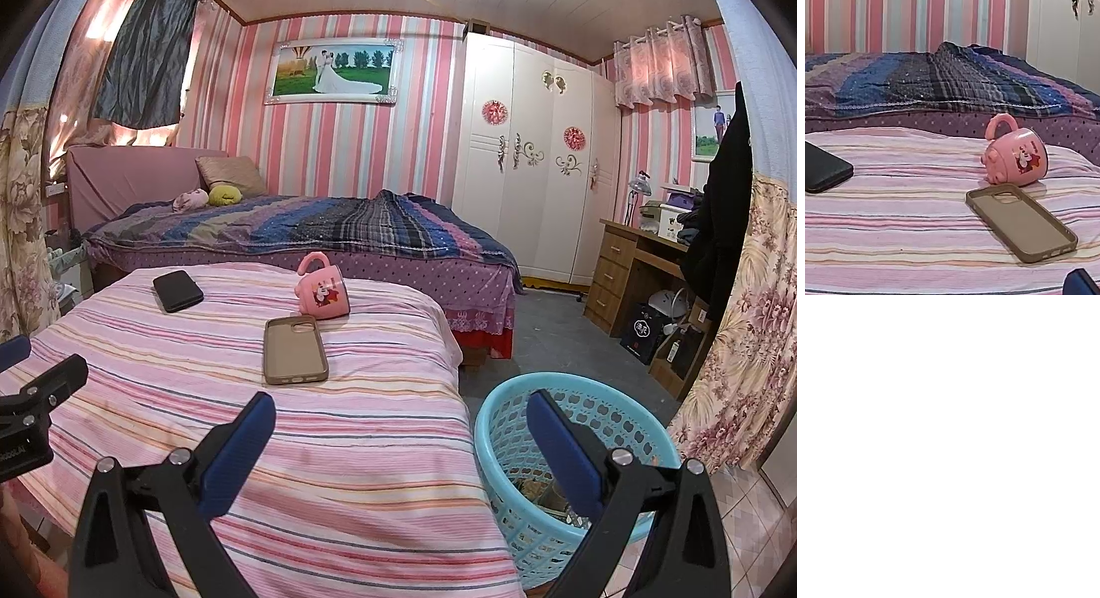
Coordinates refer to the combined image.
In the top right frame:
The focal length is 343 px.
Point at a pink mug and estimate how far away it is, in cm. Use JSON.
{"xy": [1016, 157], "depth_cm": 44.3}
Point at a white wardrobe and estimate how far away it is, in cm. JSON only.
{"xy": [1098, 5], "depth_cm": 204.6}
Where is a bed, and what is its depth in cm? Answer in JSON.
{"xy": [866, 87], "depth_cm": 111.8}
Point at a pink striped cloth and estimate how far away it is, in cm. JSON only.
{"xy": [866, 270], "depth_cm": 30.7}
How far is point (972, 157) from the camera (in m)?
0.547
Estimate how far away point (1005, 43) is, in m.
2.793
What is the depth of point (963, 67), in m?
1.643
